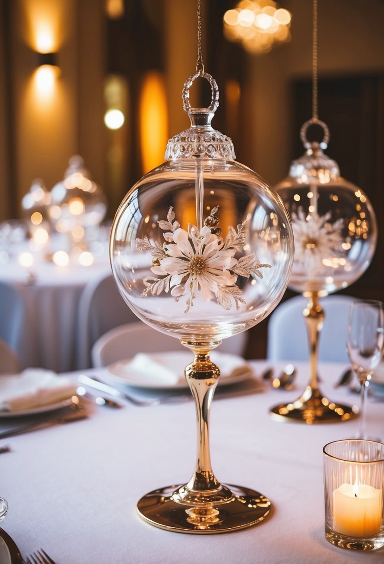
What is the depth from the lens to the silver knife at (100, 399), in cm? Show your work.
Edges: (76, 390), (119, 408)
Actual span across the view ≈ 9.6 cm
Span in pixels = √((119 - 76)² + (408 - 390)²) = 47 px
Focal length ≈ 700 px
Depth = focal length × actual span / span in pixels = 700 × 9.6 / 47 = 143.0 cm
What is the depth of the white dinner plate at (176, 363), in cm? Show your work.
Edges: (107, 370), (252, 370)
Actual span across the view ≈ 32.8 cm
Span in pixels = 252 - 107 = 145 px
Depth = focal length × actual span / span in pixels = 700 × 32.8 / 145 = 158.3 cm
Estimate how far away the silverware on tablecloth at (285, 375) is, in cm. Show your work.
Edges: (288, 364), (288, 390)
Actual span across the view ≈ 5.8 cm
Span in pixels = 390 - 364 = 26 px
Depth = focal length × actual span / span in pixels = 700 × 5.8 / 26 = 156.2 cm
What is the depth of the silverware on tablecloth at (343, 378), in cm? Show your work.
Edges: (350, 367), (336, 387)
Actual span across the view ≈ 5.5 cm
Span in pixels = √((350 - 336)² + (387 - 367)²) = 24 px
Depth = focal length × actual span / span in pixels = 700 × 5.5 / 24 = 160.4 cm
